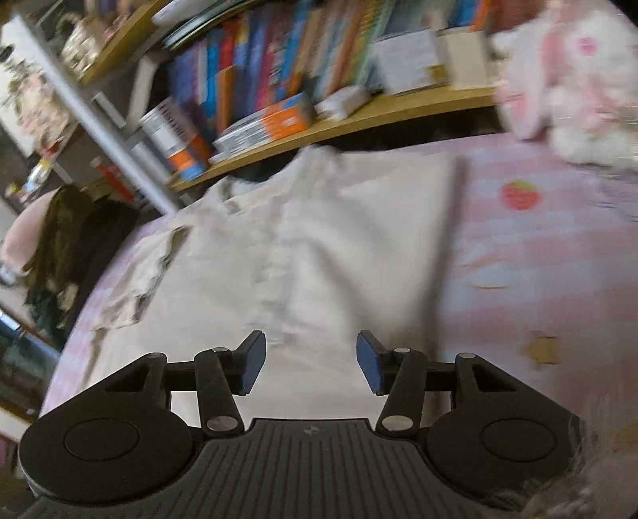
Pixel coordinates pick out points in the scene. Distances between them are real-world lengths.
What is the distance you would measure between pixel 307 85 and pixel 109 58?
0.330 meters

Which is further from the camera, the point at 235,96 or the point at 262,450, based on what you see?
the point at 235,96

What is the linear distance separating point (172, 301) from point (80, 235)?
15.92 inches

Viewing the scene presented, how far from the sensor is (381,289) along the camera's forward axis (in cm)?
21.7

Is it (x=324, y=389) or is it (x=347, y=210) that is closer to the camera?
(x=324, y=389)

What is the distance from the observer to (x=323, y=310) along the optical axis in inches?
9.08

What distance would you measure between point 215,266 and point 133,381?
0.270 m

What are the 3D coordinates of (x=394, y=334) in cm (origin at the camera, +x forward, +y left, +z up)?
(19.1, -5.7, -4.5)

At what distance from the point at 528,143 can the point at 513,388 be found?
0.943ft

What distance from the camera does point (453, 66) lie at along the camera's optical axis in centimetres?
25.9

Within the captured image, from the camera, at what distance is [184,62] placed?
36.8 centimetres

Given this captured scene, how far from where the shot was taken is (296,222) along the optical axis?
315 millimetres

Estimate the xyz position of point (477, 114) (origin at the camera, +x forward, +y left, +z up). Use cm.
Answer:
(29.3, -20.9, 19.0)

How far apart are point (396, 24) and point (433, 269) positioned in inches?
11.98

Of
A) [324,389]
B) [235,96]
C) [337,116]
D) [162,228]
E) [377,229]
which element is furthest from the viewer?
[162,228]

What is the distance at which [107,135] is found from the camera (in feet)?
1.331

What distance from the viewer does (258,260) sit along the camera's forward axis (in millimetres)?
306

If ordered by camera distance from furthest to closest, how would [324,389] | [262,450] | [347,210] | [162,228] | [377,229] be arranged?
[162,228], [347,210], [377,229], [324,389], [262,450]

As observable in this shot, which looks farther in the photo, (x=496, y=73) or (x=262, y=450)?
(x=496, y=73)

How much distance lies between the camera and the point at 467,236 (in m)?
0.209

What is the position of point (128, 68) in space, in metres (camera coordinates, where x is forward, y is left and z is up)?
(0.415, 0.357, 0.394)

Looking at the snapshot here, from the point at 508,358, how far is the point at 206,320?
0.264 metres

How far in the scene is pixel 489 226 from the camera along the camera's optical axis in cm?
20.4
